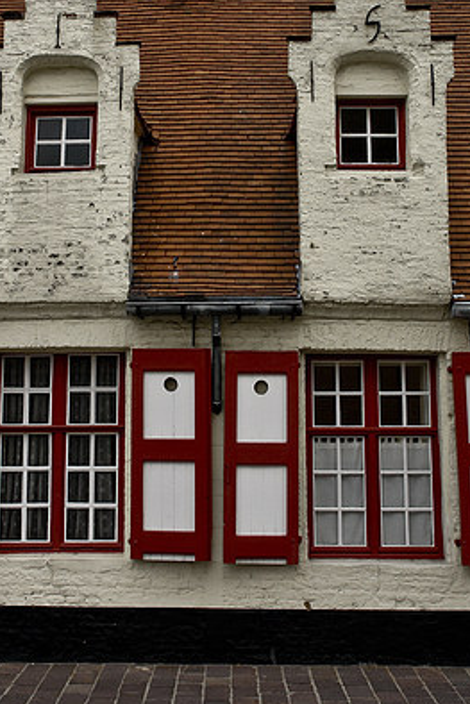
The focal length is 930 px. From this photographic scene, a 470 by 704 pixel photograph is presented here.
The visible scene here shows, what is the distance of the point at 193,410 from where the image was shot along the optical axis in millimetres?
8815

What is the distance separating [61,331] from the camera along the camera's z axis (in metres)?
9.00

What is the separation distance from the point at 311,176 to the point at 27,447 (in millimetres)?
3851

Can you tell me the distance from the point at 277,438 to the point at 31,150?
3.87 metres

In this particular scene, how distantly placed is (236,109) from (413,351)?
3.77m

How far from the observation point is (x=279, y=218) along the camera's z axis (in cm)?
955

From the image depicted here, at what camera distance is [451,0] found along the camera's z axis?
12880mm

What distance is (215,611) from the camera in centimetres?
879

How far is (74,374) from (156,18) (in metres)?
5.87

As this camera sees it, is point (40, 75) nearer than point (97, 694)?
No

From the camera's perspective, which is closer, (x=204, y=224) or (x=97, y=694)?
(x=97, y=694)

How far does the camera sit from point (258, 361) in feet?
29.1

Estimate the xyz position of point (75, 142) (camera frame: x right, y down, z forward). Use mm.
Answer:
(-1645, -2171, 9466)

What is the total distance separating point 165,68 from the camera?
11.6 meters

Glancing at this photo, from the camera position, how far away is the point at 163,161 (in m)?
10.1

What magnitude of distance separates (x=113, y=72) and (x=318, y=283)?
2.98 m

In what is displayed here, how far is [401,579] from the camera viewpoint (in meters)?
8.81

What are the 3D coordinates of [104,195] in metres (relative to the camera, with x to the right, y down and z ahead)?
(-1.28, -1.54, 9.06)

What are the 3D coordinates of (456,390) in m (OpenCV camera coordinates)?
(2.08, 0.36, 8.86)

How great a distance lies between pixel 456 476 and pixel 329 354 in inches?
64.5
